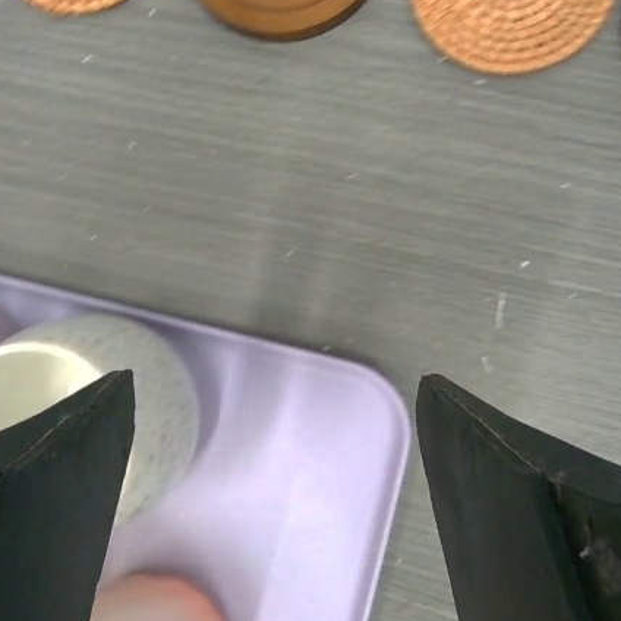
Query: Is the gripper lined up with the white cup at pixel (x=50, y=361) to within 4 centimetres?
Result: nope
Query: For alignment with the orange woven coaster at pixel (x=500, y=16), is a left correction of the hand required?
Result: nope
Query: distance camera the orange woven coaster at pixel (x=500, y=16)
Result: 26.9 centimetres
Query: my fingertips and the lavender tray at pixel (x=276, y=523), less than 10 centimetres apart?
Result: nope
Query: Is the gripper going to be short of the white cup at pixel (x=50, y=361) even after moving 9 centimetres in the direction it points?
Result: nope
